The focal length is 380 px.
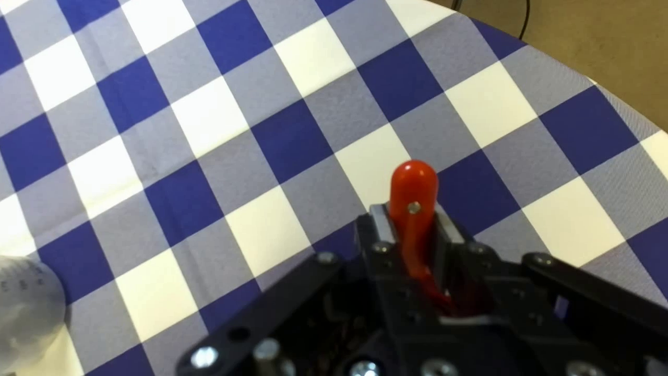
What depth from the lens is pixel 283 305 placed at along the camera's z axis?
0.10 metres

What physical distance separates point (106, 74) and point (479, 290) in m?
0.28

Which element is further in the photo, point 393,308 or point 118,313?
point 118,313

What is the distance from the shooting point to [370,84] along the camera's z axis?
255mm

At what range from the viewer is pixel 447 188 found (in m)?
0.24

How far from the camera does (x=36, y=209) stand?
0.858 ft

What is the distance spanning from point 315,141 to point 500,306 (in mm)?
175

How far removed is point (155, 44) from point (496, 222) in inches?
10.26

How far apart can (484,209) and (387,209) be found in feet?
0.33

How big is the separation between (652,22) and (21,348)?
140.0cm

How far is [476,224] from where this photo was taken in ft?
0.77

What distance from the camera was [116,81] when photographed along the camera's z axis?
0.889ft

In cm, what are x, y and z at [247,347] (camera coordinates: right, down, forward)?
(-1.9, 3.5, 8.4)

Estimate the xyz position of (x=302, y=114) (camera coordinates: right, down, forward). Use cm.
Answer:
(-2.0, -4.9, 25.5)

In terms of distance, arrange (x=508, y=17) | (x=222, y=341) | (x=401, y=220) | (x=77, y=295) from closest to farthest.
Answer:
1. (x=222, y=341)
2. (x=401, y=220)
3. (x=77, y=295)
4. (x=508, y=17)

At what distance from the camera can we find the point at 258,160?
0.828ft

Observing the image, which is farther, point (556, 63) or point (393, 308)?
point (556, 63)

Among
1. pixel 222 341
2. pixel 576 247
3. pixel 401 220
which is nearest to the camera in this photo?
pixel 222 341

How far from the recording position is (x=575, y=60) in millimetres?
1018

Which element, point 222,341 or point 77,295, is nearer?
point 222,341

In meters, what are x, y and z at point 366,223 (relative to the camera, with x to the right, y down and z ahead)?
(0.014, 0.015, 0.158)

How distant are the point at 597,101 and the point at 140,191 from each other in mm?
300

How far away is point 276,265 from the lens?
240mm
